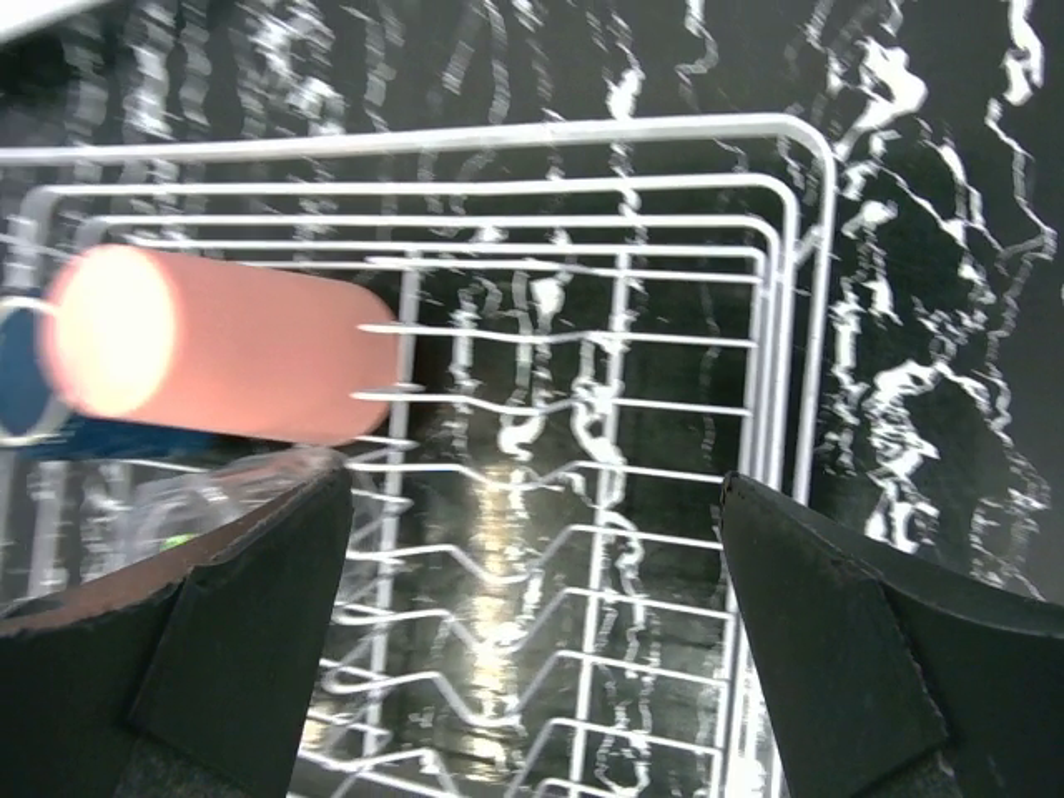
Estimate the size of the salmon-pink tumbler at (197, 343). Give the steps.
Real span ~ 14.2 cm
Edge pixels: (46, 322), (396, 372)
Span in the image = sqrt((396 - 46)**2 + (372 - 322)**2) = 354 px
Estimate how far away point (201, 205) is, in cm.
41.1
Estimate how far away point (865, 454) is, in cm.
29.3
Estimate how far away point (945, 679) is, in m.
0.07
